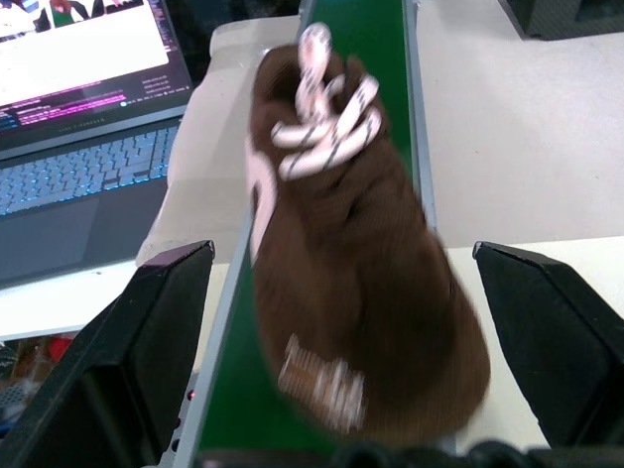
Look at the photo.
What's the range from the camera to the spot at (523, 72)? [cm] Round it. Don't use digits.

Thirty-four centimetres

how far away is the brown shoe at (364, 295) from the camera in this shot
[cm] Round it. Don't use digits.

Thirteen centimetres

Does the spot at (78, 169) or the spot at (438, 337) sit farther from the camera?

The spot at (78, 169)

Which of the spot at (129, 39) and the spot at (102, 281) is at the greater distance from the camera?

The spot at (129, 39)

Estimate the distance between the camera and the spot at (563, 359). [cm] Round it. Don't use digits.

Seven centimetres

